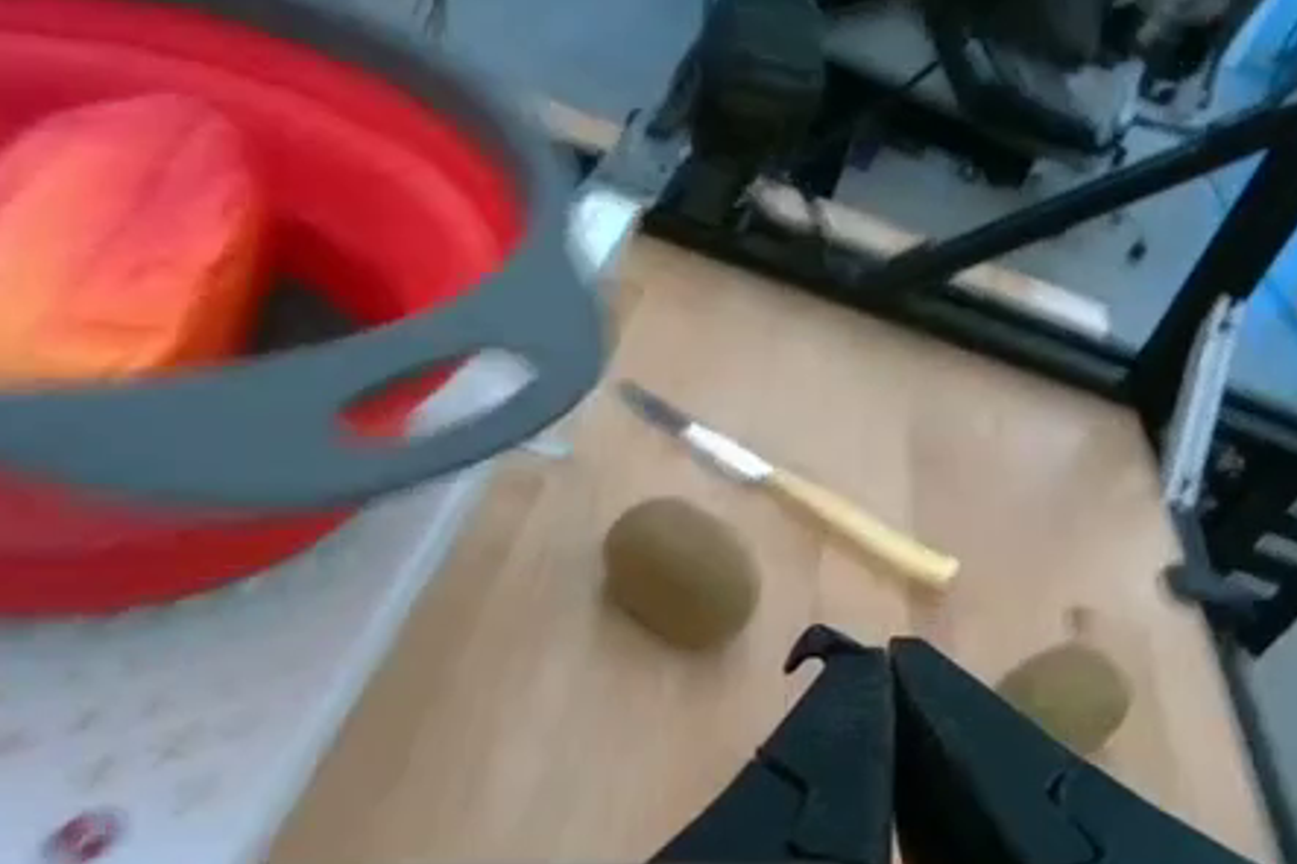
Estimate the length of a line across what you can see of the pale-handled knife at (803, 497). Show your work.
Physical size ≈ 20.8 cm
Edge pixels: (621, 396), (949, 578)
Size in the image = √((949 - 621)² + (578 - 396)²) = 375 px
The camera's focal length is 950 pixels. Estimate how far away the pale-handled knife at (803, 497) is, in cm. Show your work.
Depth = focal length · physical size / size in the image = 950 · 20.8 / 375 = 52.7 cm
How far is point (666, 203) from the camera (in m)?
0.69
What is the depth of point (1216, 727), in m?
0.49
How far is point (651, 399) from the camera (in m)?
0.54
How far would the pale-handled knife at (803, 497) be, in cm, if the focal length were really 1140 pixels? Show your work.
Depth = focal length · physical size / size in the image = 1140 · 20.8 / 375 = 63.2 cm
